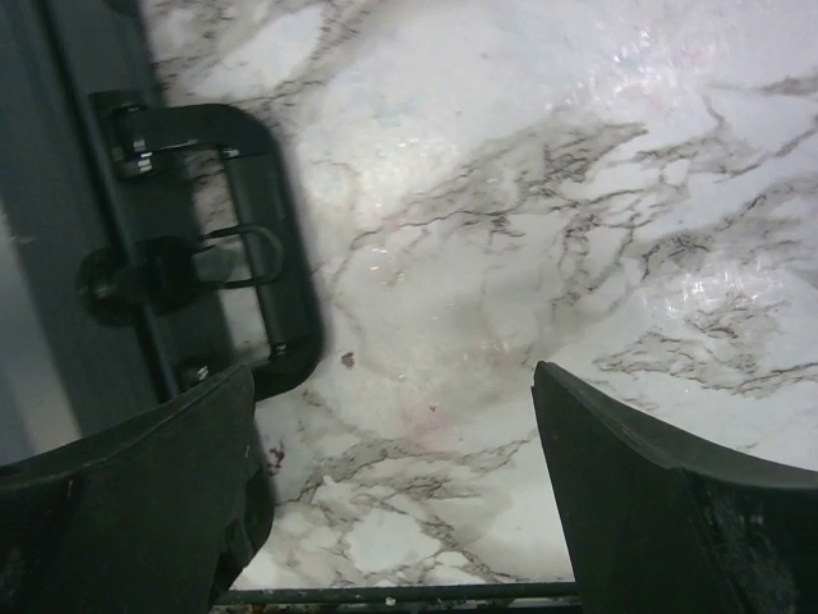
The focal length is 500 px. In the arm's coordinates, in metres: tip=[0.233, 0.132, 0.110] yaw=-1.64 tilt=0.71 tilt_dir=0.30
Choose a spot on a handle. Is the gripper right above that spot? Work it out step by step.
Handle: at (243, 140)
Spot straight below the gripper: (461, 310)
Offset right in the image ≈ -0.096 m
Offset up in the image ≈ 0.079 m
Image right, in the arm's axes = (cos(yaw), sin(yaw)) = (cos(-1.64), sin(-1.64)) = (-0.069, -0.998)
Image up, in the arm's axes = (-sin(yaw), cos(yaw)) = (0.998, -0.069)
Move = offset right × image right + offset up × image up = -0.096 × (-0.069, -0.998) + 0.079 × (0.998, -0.069) = (0.085, 0.090) m
Goal = tip + move = (0.233, 0.132) + (0.085, 0.090) = (0.318, 0.222) m
Distance to move = √(0.085² + 0.090²) = 0.124 m
Lined up (within 0.02 m)? 0.124 ≥ 0.02, so no
